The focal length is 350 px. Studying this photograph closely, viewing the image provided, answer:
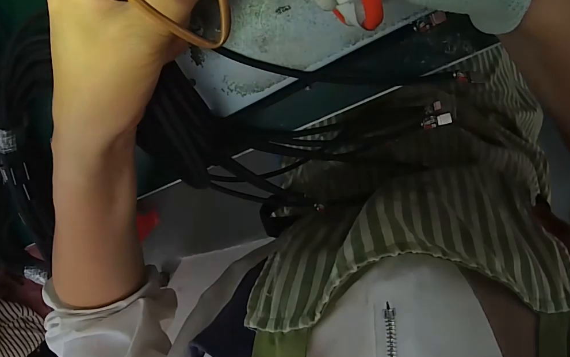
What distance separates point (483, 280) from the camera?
139 millimetres

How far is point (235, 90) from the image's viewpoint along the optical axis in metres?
0.211

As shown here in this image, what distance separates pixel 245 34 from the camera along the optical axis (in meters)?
0.190

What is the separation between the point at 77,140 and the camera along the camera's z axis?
143 mm

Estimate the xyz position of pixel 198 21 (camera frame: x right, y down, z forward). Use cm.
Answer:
(-4.8, -9.3, 18.9)

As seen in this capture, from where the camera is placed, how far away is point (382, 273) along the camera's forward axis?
164 mm

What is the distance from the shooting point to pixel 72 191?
0.163 meters

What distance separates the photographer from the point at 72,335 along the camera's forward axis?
227mm

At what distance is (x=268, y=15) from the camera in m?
0.182

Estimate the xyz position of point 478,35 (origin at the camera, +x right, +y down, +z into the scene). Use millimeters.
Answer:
(119, -81, 175)

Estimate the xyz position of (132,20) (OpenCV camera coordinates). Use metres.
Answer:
(-0.056, -0.061, 0.117)

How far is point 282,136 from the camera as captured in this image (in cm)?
24.4
